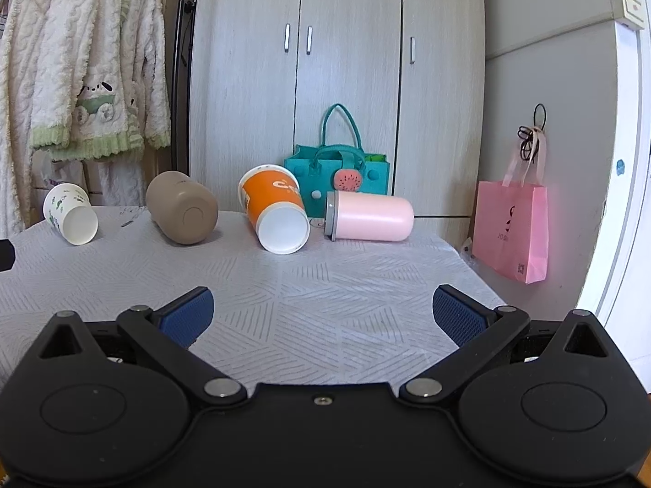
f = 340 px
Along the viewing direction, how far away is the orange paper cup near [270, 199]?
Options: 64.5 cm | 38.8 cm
38.8 cm

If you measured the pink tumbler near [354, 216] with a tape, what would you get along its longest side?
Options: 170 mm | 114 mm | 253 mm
114 mm

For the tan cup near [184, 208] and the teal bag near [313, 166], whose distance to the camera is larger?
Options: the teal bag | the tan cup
the teal bag

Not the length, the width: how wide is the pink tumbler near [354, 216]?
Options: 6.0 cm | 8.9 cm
6.0 cm

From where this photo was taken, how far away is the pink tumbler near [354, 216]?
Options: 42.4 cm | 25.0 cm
42.4 cm

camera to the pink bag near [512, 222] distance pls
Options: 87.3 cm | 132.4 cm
87.3 cm

